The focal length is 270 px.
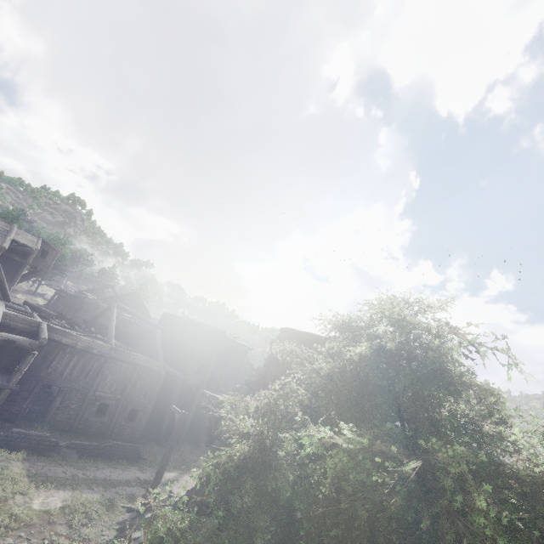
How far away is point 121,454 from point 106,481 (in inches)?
144

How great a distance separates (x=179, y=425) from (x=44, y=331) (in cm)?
1020

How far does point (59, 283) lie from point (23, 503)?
72.8 m

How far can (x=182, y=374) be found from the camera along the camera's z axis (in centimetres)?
2578

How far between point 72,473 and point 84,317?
22720 millimetres

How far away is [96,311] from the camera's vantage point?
3544cm

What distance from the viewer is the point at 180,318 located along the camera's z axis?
30.5m

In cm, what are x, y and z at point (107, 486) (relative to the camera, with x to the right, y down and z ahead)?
(-849, 1108, 1404)

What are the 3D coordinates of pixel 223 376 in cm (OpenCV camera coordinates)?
(-515, 1098, 2869)

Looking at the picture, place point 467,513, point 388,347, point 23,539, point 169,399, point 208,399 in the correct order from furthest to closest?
1. point 169,399
2. point 208,399
3. point 23,539
4. point 388,347
5. point 467,513

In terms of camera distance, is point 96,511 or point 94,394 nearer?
point 96,511

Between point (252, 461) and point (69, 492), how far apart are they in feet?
42.8

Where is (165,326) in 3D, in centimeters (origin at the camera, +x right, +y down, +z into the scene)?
(-1232, 633, 3142)

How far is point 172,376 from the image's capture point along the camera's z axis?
2525cm

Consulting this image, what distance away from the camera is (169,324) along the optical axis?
31203 mm

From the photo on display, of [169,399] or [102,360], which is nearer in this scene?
[102,360]

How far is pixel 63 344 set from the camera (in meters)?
18.2

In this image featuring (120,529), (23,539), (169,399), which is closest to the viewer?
(23,539)

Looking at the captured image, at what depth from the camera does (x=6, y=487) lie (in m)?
10.9

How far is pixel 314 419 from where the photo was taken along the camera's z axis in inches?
332

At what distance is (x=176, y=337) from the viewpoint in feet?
95.1

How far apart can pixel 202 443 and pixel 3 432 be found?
1739 centimetres

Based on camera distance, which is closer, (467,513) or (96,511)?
(467,513)
